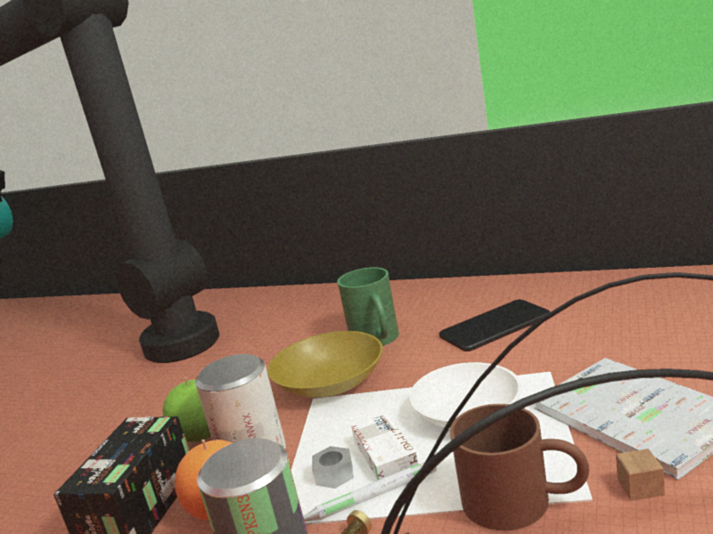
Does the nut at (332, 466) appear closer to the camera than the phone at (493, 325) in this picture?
yes
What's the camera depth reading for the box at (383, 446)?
about 685 millimetres
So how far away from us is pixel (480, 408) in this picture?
about 618 millimetres
